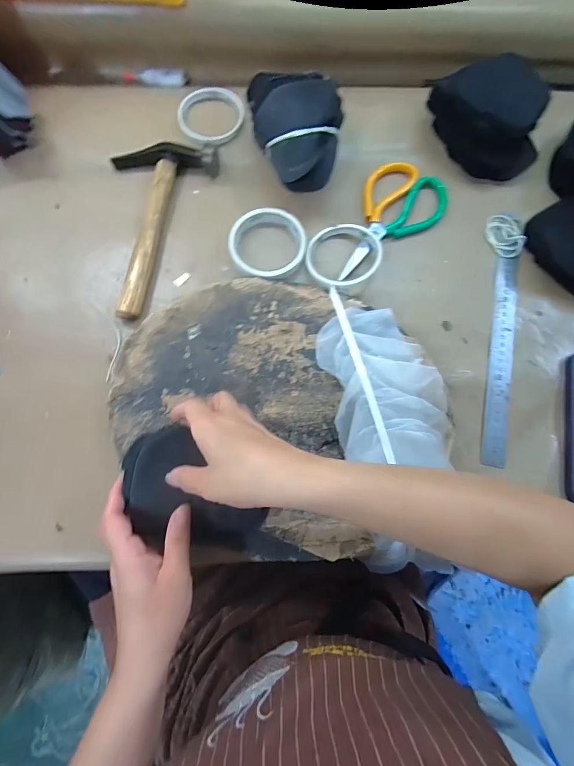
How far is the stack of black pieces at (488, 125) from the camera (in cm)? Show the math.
Edge pixels: (499, 55), (499, 181)
Actual size: about 15.7 cm
Apparent size = 181 - 55 = 126 px
Focal length: about 350 px
Distance = focal length * actual size / apparent size = 350 * 15.7 / 126 = 43.6 cm
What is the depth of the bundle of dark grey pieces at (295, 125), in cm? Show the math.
Edge pixels: (295, 74), (295, 192)
Actual size: about 14.2 cm
Apparent size = 192 - 74 = 118 px
Distance = focal length * actual size / apparent size = 350 * 14.2 / 118 = 42.1 cm
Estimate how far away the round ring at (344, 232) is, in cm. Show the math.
Edge pixels: (305, 256), (382, 256)
Actual size: about 9.2 cm
Apparent size = 382 - 305 = 77 px
Distance = focal length * actual size / apparent size = 350 * 9.2 / 77 = 41.8 cm
